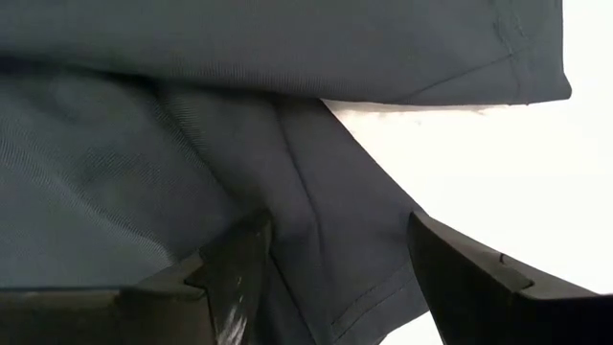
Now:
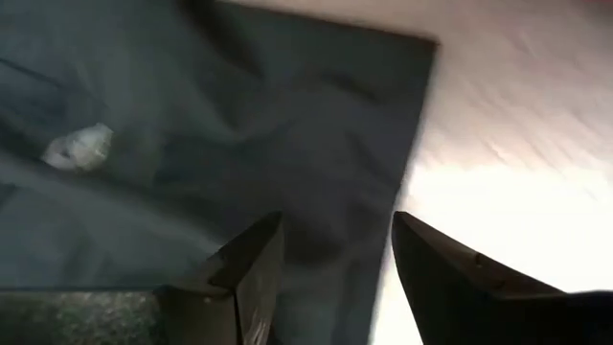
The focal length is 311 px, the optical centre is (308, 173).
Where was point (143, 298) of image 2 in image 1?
on the gripper
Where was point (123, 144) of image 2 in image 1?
out of view
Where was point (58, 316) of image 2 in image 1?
on the gripper
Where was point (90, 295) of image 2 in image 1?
on the gripper
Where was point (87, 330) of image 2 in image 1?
on the gripper
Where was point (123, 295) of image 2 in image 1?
on the gripper
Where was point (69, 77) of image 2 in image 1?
out of view
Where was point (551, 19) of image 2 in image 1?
out of view
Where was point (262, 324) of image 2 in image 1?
on the gripper
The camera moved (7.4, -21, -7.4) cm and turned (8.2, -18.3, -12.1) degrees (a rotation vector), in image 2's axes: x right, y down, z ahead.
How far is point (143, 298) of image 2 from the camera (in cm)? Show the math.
Same point in image 1: it moves with the camera, so can't triangulate
Estimated depth ≈ 3.5 cm
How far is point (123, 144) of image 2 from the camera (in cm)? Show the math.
Same point in image 1: out of view, so can't triangulate
Estimated depth ≈ 18.2 cm
